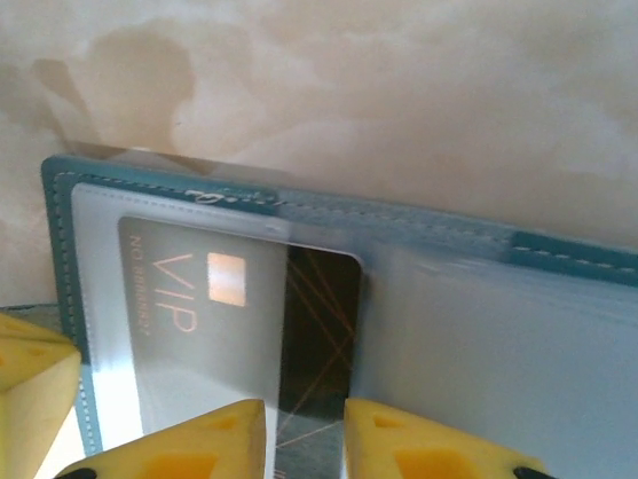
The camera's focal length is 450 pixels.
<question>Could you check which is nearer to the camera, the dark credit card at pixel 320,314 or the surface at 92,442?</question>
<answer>the dark credit card at pixel 320,314</answer>
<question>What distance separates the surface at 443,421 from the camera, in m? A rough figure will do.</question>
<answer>about 0.09 m</answer>
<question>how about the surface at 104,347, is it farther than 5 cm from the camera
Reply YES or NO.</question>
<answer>YES</answer>
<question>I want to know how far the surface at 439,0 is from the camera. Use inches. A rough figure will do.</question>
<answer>about 3 in</answer>
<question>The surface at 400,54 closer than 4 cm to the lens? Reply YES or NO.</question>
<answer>NO</answer>
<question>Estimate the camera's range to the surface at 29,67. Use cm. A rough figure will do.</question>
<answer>about 10 cm</answer>
